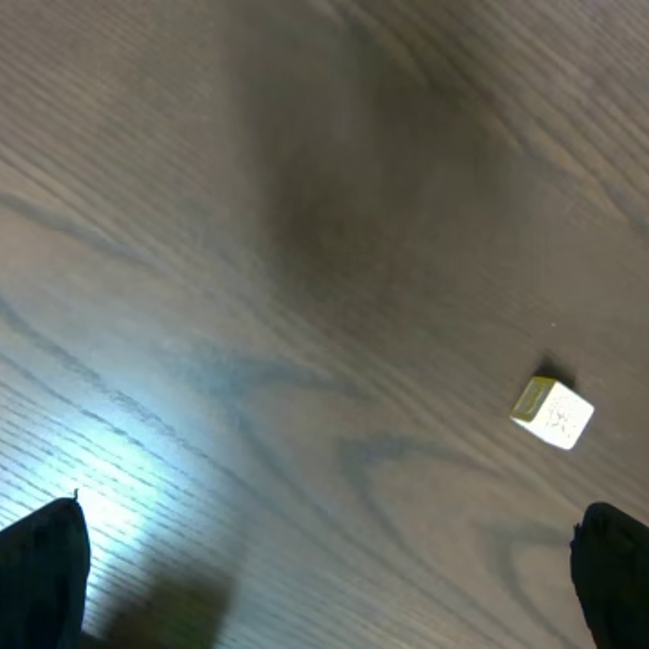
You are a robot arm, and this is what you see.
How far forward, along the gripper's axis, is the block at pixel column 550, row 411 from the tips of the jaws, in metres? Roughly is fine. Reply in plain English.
0.21 m in the pointing direction.
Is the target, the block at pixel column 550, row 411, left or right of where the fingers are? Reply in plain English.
My answer: right.
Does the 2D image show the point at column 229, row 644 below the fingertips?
Yes.
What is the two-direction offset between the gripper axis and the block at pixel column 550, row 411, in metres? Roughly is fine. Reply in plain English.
It's 0.13 m to the right and 0.12 m down.
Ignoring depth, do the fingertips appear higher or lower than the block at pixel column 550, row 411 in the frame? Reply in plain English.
The fingertips are lower in the frame.
